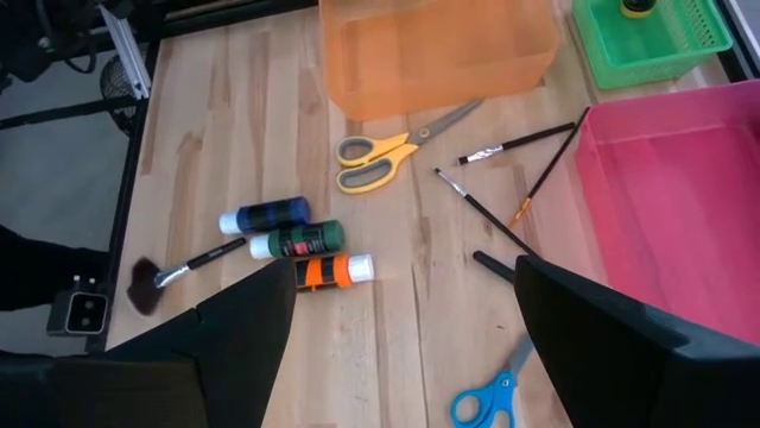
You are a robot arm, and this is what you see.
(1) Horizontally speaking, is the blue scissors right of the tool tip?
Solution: yes
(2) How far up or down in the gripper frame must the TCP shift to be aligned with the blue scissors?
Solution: 8.8 inches down
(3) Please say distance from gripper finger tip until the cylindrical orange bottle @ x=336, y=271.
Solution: around 11.5 inches
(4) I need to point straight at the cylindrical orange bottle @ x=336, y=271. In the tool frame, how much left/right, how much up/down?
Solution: 2.1 inches left, then 5.5 inches down
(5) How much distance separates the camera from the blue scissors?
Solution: around 13.8 inches
